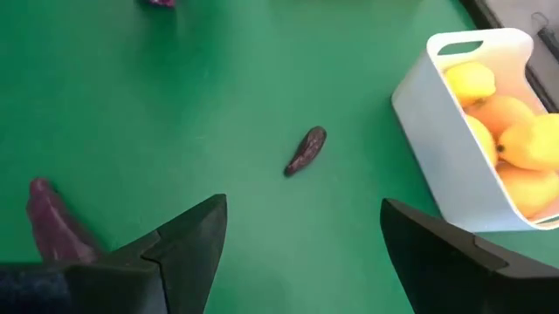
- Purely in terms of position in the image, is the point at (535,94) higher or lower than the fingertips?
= Higher
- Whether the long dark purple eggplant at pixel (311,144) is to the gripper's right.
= Yes
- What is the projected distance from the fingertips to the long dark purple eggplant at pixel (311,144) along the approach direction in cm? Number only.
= 16.6
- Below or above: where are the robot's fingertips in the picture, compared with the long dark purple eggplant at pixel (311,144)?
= Below
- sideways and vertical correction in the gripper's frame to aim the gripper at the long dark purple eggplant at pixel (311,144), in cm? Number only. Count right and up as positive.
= [1.8, -2.8]
